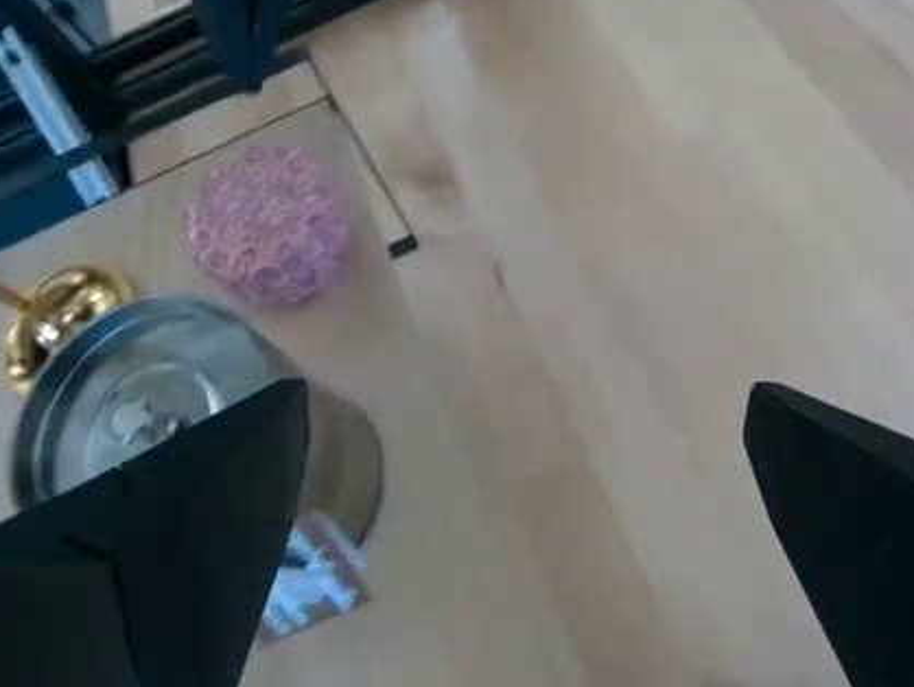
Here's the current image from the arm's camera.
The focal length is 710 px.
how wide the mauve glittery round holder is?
6.0 cm
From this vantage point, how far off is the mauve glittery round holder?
27.6 cm
